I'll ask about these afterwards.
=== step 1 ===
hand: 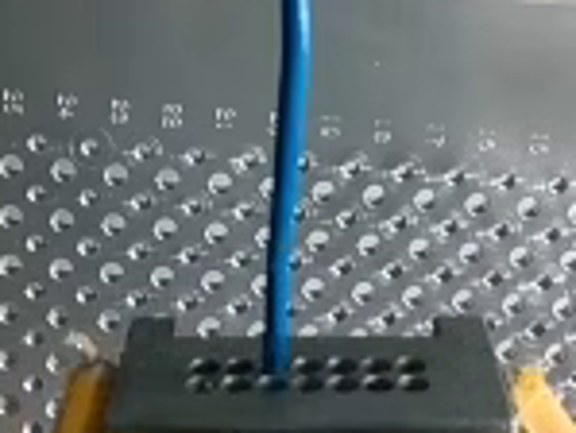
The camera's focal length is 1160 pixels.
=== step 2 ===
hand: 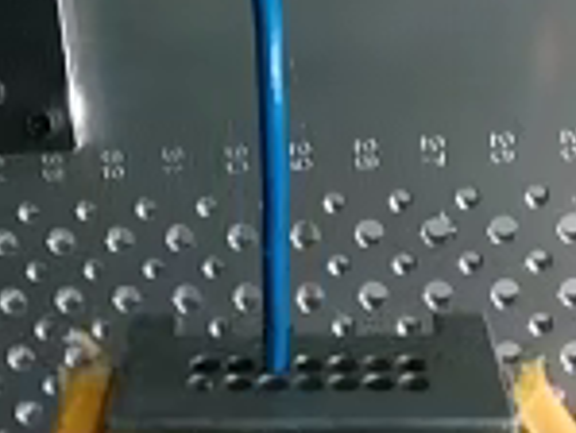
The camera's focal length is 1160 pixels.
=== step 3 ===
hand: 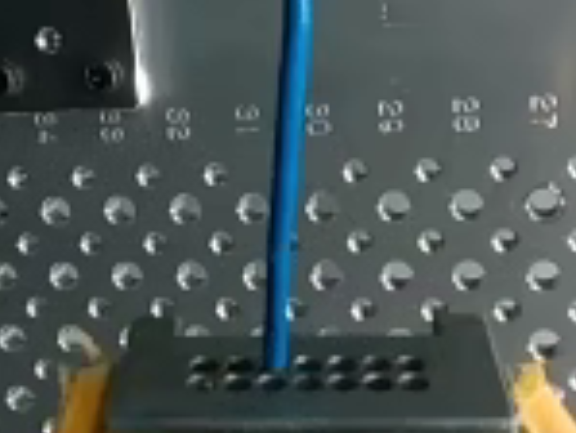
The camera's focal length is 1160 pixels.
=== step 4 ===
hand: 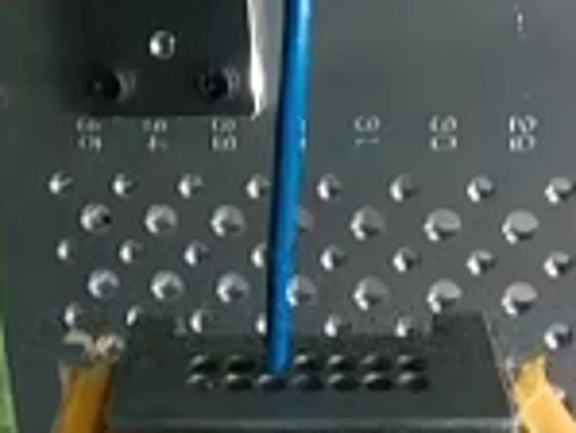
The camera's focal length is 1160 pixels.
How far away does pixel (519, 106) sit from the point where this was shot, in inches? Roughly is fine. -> 12 inches, roughly.
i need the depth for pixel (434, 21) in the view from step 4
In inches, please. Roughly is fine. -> 12 inches from the camera.
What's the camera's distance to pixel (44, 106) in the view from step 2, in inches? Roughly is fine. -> Its depth is about 14 inches.
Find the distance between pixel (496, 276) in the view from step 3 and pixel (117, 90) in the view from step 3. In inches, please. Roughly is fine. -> The distance is about 5 inches.
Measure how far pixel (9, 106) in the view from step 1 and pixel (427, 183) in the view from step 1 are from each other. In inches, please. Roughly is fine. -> Around 6 inches.
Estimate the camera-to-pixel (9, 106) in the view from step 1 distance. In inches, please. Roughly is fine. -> Its depth is about 17 inches.
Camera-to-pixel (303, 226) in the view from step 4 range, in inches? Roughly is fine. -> I'd say 13 inches.
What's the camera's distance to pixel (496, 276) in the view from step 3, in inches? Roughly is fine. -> It's roughly 13 inches from the lens.
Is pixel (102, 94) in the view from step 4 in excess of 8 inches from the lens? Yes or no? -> yes
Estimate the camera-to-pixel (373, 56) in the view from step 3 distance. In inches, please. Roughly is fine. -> Roughly 12 inches.
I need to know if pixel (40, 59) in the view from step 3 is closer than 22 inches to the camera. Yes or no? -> yes
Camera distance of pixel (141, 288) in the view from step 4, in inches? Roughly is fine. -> The camera is 13 inches from pixel (141, 288) in the view from step 4.
